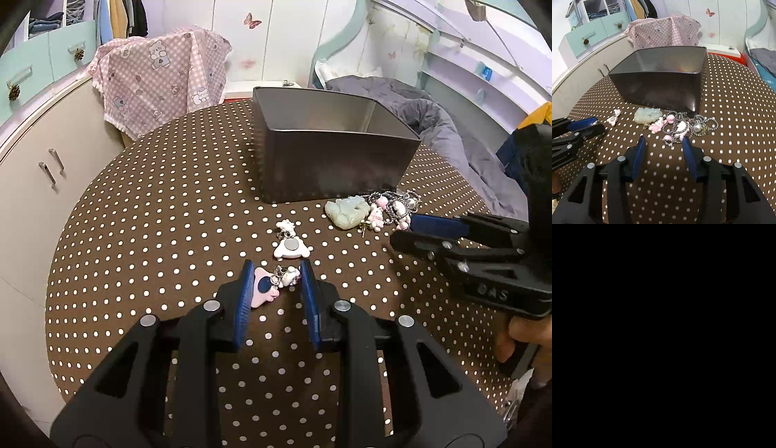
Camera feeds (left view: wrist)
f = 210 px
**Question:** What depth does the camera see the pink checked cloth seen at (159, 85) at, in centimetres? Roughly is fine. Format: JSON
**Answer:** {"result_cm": 67}

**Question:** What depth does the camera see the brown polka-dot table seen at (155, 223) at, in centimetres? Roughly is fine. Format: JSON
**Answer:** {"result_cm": 15}

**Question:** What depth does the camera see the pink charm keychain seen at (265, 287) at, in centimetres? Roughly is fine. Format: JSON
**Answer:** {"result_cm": 12}

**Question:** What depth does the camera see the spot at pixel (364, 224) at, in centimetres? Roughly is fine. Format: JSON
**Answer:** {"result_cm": 17}

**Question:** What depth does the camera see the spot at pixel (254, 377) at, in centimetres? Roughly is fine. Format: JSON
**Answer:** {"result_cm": 9}

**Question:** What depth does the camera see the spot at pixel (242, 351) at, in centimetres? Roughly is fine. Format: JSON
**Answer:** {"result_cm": 10}

